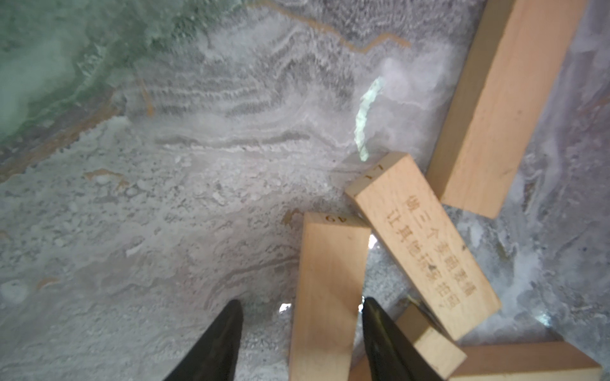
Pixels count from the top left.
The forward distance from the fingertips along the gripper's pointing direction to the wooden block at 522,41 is 21 millimeters.
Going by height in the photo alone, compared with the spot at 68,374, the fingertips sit higher.
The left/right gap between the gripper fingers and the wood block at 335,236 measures 12 millimeters right.
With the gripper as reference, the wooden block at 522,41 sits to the right.
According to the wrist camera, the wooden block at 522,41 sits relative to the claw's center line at 96 millimeters up.
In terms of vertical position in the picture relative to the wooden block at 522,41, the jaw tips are further down.
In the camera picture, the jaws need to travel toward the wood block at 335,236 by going up.
